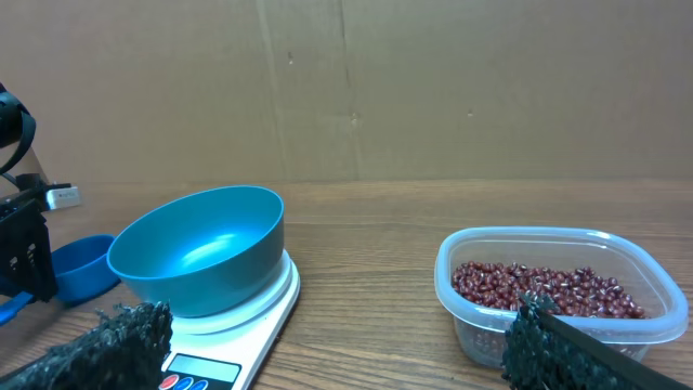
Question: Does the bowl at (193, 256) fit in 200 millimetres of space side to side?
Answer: yes

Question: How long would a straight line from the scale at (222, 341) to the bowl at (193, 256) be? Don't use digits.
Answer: one hundred twenty-eight millimetres

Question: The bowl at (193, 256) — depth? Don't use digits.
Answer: four hundred one millimetres

